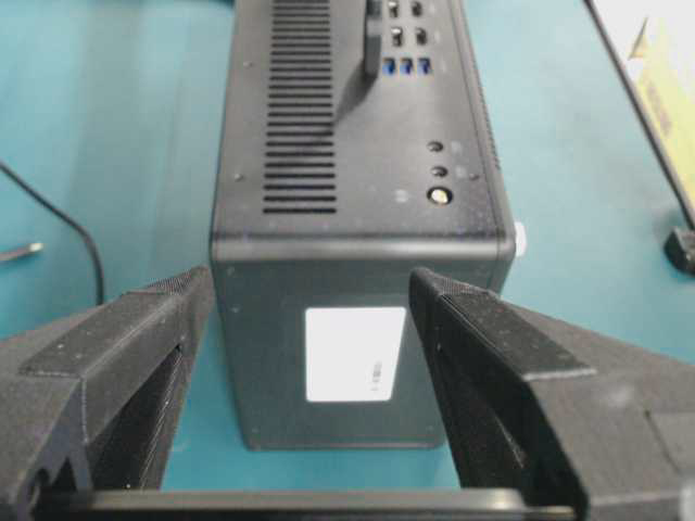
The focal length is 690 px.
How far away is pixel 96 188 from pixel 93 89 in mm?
123

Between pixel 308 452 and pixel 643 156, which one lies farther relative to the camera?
pixel 643 156

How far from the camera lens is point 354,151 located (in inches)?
11.62

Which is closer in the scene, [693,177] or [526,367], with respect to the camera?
[526,367]

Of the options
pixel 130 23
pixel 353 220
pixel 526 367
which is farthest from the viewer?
pixel 130 23

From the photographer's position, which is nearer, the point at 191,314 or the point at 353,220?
the point at 191,314

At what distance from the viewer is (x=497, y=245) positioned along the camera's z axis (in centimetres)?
27.0

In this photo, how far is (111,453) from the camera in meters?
0.125

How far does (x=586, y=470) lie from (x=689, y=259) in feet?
1.560

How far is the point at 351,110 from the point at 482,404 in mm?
201

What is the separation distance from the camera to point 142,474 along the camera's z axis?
12.2 cm

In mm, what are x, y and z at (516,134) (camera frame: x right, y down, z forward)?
(156, -105, 593)

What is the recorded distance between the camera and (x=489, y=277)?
0.279 meters

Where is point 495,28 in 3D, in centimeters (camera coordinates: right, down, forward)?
(16.1, -22.8, 69.1)

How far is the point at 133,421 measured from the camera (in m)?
0.130

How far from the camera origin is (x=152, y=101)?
1.960 feet

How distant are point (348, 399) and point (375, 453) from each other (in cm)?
6.9

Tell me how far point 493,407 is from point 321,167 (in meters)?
0.190

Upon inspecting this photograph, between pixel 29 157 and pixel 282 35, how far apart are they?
0.303 metres

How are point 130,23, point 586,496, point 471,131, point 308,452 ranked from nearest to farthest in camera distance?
point 586,496 → point 471,131 → point 308,452 → point 130,23

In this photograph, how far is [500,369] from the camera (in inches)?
4.17

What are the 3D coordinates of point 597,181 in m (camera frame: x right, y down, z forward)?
(0.214, -0.060, 0.560)

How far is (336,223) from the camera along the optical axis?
0.271 metres
